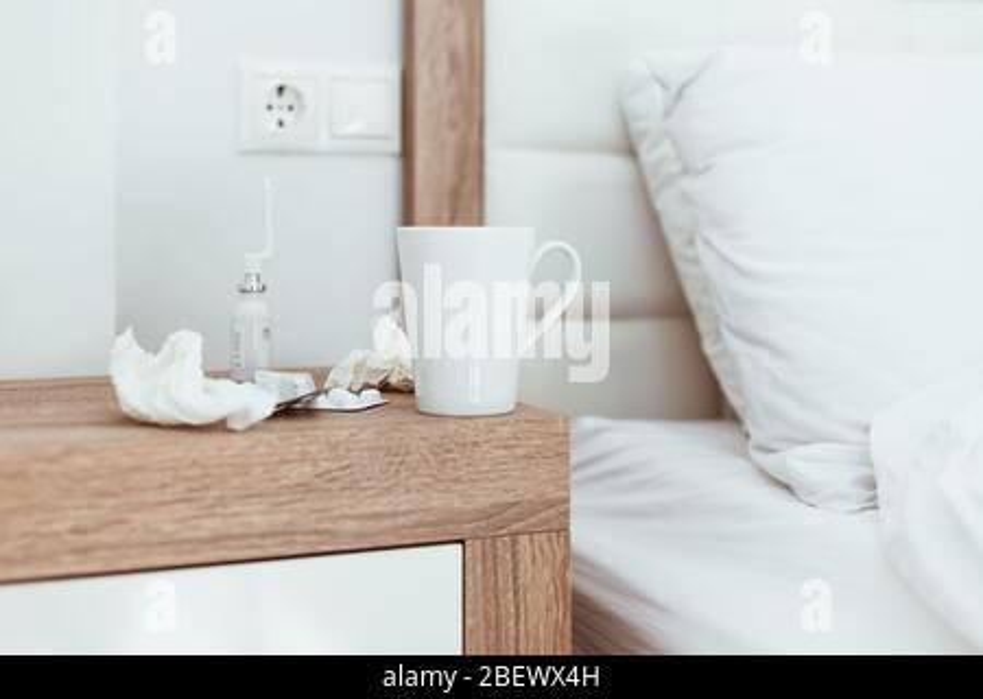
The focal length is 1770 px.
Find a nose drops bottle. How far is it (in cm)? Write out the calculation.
Location: (254, 309)
Endpoints: (245, 381), (267, 178)
Size in pixels = √((267 − 245)² + (381 − 178)²) = 204 px
Physical size ≈ 14.5 cm
Depth = focal length × physical size / size in pixels = 1770 × 14.5 / 204 = 125.8 cm
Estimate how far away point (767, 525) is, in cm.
122.8
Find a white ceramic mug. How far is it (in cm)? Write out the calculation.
Location: (472, 313)
Endpoints: (457, 413), (486, 228)
Size in pixels = √((486 − 457)² + (413 − 228)²) = 187 px
Physical size ≈ 11.9 cm
Depth = focal length × physical size / size in pixels = 1770 × 11.9 / 187 = 112.6 cm
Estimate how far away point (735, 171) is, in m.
1.38
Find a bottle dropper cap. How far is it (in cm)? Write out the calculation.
Location: (265, 252)
Endpoints: (252, 291), (271, 180)
Size in pixels = √((271 − 252)² + (291 − 180)²) = 113 px
Physical size ≈ 8.0 cm
Depth = focal length × physical size / size in pixels = 1770 × 8.0 / 113 = 125.3 cm
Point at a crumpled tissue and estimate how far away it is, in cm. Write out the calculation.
Location: (182, 385)
Endpoints: (112, 363), (271, 413)
Size in pixels = √((271 − 112)² + (413 − 363)²) = 167 px
Physical size ≈ 10.1 cm
Depth = focal length × physical size / size in pixels = 1770 × 10.1 / 167 = 107.0 cm
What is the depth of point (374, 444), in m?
1.06
